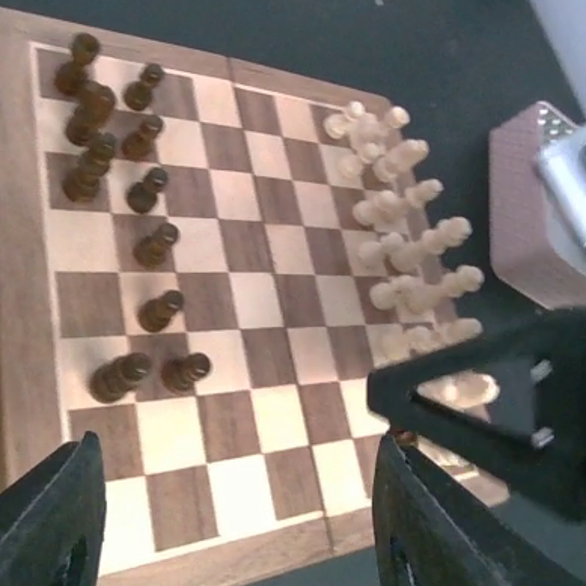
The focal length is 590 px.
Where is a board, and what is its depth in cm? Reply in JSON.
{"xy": [240, 481], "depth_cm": 26.8}
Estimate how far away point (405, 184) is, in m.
0.416
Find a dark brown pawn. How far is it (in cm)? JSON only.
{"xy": [139, 92], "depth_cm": 30.8}
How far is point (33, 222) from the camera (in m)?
0.264
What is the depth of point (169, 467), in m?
0.254
